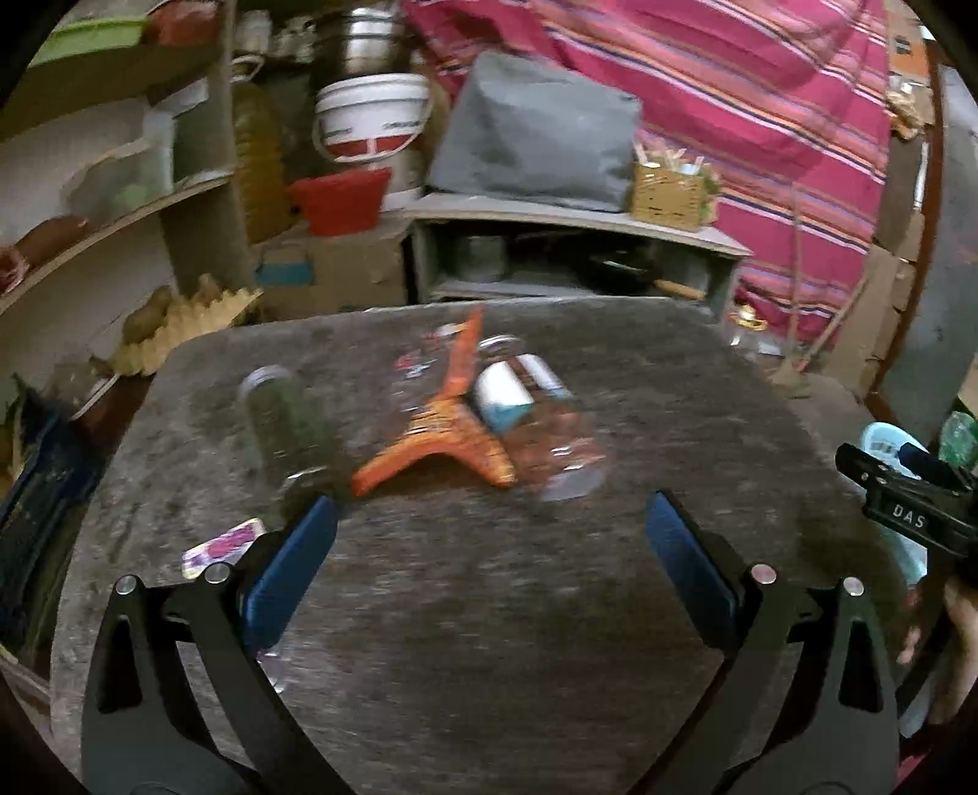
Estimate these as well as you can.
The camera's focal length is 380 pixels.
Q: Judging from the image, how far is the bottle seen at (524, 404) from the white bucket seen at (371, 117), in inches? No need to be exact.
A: 33in.
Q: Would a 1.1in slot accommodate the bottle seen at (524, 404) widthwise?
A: No.
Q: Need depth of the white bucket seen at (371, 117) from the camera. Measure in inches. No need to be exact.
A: 27in.
